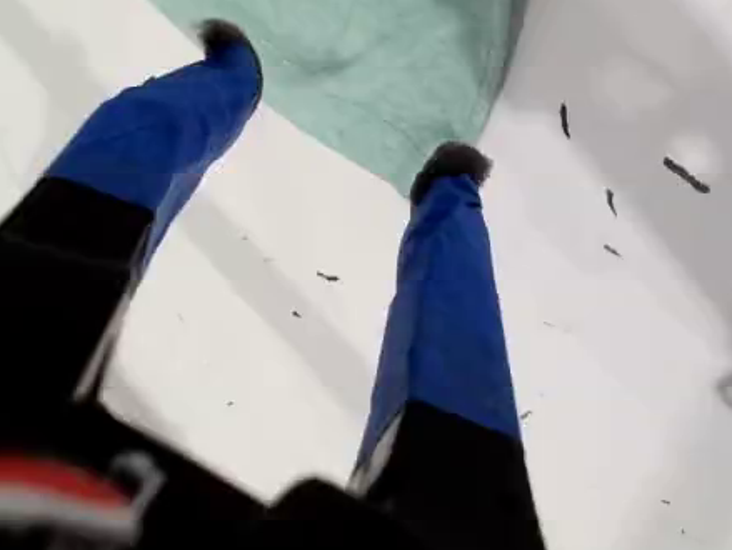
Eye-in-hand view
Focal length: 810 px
Tell me if point (644, 199) is nearer to the camera than 20 inches.

Yes.

Could you estimate how far point (609, 107) is from the camera in inches? A rough figure will do.

9 inches.

Find the distance between point (609, 107) and point (347, 49). In inches, please. A rough figure will do.

4 inches.

